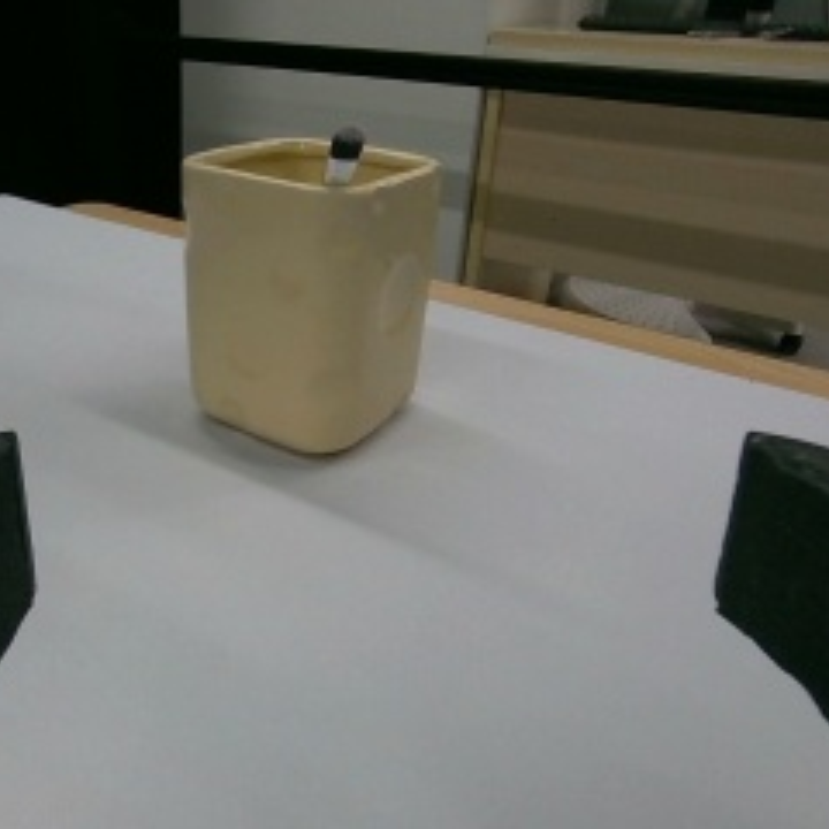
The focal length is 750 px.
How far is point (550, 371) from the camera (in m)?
0.39
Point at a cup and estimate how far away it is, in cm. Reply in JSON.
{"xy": [309, 250], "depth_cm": 25.8}
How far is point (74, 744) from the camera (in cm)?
18.6
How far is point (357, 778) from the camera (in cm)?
18.0
